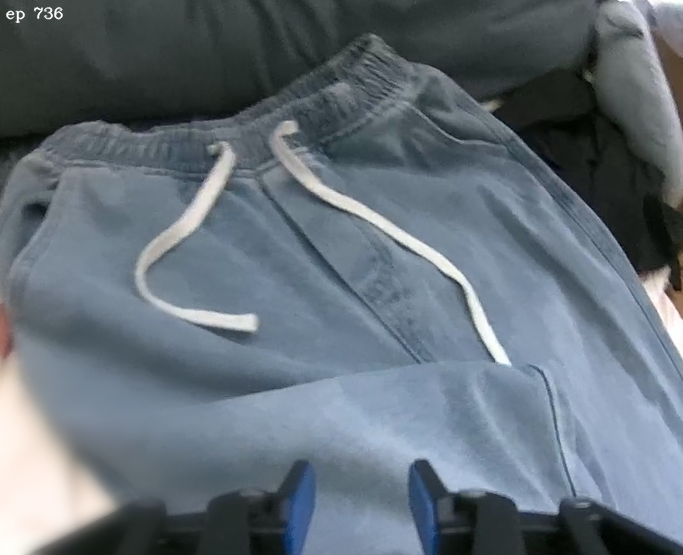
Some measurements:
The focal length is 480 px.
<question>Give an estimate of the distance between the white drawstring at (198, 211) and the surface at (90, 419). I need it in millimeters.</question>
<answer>163 millimetres.</answer>
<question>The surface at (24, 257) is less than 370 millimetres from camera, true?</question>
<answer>Yes.</answer>
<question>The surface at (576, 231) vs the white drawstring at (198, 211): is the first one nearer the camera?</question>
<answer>No.</answer>
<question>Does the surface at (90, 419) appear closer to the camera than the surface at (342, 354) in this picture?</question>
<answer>Yes.</answer>
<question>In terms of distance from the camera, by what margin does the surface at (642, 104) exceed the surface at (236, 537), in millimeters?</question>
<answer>348 millimetres.</answer>
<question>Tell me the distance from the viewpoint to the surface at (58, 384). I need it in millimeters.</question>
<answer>227 millimetres.</answer>
